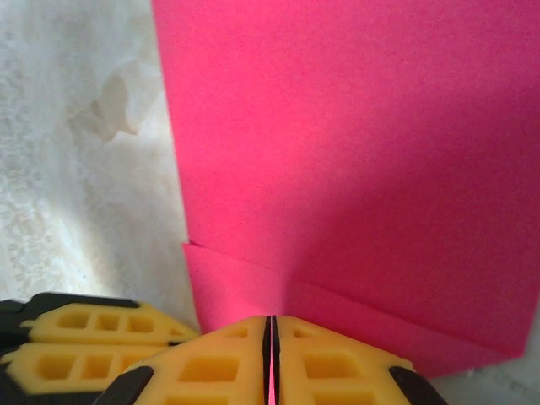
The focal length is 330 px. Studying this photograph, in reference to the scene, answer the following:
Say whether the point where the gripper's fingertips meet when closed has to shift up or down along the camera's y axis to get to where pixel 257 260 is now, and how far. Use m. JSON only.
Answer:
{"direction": "up", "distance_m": 0.019}

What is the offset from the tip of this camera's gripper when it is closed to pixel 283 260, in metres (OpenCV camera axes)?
(0.003, -0.020, 0.001)

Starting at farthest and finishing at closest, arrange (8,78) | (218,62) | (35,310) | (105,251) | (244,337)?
1. (8,78)
2. (105,251)
3. (35,310)
4. (218,62)
5. (244,337)

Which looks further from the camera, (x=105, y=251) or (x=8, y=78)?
(x=8, y=78)

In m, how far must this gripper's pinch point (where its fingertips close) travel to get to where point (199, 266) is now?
0.04

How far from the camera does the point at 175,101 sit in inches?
4.53

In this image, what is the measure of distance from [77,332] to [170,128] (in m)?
0.08

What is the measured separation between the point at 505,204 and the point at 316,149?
0.131 ft

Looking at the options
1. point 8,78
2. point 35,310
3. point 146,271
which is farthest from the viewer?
point 8,78

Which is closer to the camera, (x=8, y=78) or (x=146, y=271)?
(x=146, y=271)

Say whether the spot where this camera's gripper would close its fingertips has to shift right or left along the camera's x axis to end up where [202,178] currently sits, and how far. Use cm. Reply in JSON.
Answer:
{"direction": "left", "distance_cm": 2.4}

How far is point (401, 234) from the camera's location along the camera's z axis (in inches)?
2.74

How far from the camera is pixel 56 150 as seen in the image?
0.696 feet

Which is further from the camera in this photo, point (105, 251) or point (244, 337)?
point (105, 251)

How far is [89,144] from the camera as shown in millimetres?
175

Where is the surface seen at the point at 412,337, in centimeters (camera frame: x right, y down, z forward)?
(3.1, 2.9, 7.2)

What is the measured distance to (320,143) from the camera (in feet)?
0.26

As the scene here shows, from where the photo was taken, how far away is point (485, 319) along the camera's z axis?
0.206 ft

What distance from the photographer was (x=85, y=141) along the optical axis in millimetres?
177

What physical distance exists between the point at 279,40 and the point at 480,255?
0.07m

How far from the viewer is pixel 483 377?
0.217ft

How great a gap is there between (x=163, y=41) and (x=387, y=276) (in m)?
0.10

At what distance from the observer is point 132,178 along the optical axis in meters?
0.15

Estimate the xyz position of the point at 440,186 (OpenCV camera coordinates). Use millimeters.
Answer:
(33, -4, 63)

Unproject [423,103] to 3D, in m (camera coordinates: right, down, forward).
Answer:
(0.029, -0.020, 0.063)

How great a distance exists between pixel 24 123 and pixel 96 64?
143mm

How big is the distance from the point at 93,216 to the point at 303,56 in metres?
0.16
